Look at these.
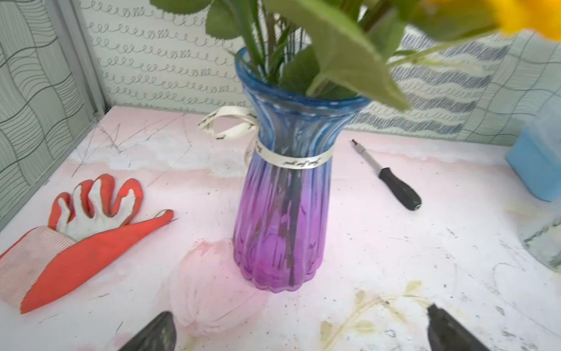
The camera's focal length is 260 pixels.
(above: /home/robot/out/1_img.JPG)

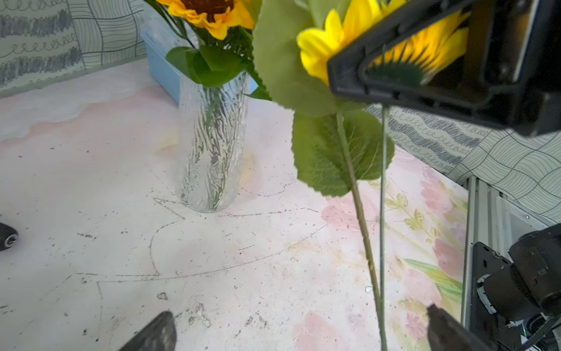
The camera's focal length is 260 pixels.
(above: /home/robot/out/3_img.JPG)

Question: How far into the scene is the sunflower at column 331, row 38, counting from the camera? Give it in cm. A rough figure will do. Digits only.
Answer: 11

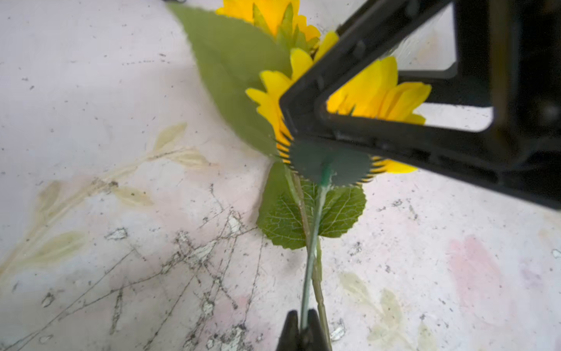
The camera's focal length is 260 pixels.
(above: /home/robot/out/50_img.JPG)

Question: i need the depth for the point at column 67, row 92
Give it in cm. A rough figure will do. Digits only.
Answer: 19

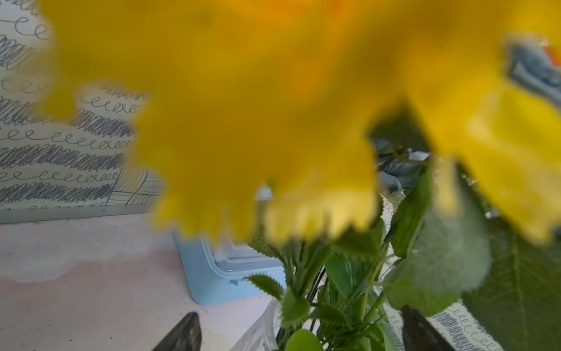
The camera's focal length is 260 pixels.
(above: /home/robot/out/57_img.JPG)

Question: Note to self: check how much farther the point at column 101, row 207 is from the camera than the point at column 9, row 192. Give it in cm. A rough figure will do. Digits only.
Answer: 8

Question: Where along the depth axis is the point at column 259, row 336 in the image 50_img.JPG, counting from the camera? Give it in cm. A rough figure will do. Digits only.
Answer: 16

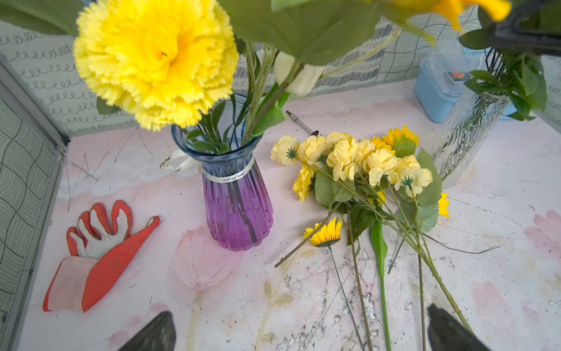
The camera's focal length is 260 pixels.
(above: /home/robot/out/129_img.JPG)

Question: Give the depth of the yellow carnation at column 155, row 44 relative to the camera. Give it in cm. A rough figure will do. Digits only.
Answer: 14

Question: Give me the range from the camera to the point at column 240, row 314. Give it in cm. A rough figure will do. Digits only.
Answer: 38

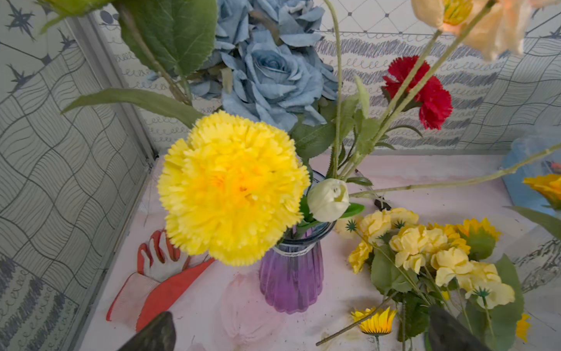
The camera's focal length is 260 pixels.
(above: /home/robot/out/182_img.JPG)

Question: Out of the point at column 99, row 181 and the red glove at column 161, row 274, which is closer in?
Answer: red glove at column 161, row 274

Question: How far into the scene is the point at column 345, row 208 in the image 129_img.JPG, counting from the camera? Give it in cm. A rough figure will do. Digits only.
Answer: 44

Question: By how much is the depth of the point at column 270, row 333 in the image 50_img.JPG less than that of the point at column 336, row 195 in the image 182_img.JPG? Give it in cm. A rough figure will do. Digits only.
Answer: 5

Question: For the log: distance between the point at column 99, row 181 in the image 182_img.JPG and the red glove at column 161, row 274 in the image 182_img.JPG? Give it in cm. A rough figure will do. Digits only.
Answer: 22

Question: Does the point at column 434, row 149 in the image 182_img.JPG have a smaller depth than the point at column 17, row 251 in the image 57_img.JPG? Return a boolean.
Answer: False

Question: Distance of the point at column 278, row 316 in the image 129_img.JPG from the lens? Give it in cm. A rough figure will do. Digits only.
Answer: 38

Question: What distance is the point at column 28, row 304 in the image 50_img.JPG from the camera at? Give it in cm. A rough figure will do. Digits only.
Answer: 14

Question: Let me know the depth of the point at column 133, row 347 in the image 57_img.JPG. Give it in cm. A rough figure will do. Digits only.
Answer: 29

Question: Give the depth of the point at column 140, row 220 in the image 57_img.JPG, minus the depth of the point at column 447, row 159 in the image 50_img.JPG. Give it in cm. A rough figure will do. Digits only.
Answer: 36

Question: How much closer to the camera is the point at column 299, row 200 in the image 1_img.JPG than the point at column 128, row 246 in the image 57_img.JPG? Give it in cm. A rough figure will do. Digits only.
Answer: 17

